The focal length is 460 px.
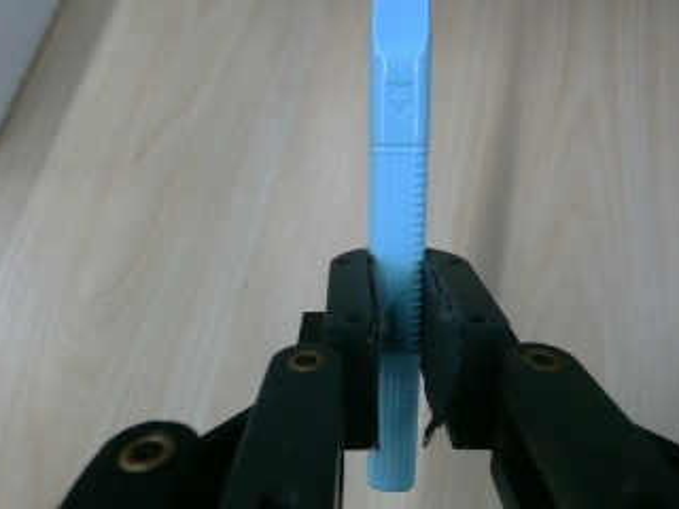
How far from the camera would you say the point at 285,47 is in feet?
0.735

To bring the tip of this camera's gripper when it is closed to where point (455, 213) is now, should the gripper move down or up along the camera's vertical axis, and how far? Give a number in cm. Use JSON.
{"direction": "up", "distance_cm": 2.4}

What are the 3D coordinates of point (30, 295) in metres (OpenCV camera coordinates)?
(-0.135, 0.018, 0.206)

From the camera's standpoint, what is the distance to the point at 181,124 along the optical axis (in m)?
0.221

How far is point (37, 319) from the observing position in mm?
202

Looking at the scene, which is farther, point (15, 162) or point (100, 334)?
point (15, 162)

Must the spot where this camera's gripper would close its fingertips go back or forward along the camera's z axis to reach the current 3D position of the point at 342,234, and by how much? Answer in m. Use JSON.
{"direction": "forward", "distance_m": 0.078}

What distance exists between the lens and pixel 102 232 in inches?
8.27

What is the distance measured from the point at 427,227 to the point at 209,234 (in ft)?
0.305

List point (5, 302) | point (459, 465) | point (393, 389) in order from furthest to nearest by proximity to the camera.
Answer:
point (5, 302) > point (459, 465) > point (393, 389)

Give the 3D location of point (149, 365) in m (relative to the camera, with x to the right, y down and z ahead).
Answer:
(-0.076, 0.045, 0.188)

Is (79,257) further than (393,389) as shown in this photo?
Yes

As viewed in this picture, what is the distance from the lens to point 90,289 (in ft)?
0.664

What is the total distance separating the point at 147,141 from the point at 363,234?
11.5 cm

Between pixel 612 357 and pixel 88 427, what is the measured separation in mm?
200

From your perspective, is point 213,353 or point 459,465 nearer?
point 459,465

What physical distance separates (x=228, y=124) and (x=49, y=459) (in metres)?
0.157

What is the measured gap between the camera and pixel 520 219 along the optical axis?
18.0cm

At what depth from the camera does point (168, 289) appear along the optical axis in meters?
0.196

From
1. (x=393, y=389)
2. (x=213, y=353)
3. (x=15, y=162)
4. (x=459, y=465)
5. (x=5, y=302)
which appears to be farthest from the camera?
(x=15, y=162)

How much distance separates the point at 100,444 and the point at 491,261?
16.7 centimetres

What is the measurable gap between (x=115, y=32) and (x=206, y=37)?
2.06 inches

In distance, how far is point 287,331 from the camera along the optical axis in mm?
182

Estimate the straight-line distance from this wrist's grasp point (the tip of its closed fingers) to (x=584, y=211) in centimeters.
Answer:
10.7

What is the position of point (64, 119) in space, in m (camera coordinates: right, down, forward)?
(-0.136, -0.067, 0.233)

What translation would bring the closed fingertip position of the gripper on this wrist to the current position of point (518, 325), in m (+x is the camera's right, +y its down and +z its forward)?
(0.052, 0.019, 0.055)

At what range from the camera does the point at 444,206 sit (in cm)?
18.7
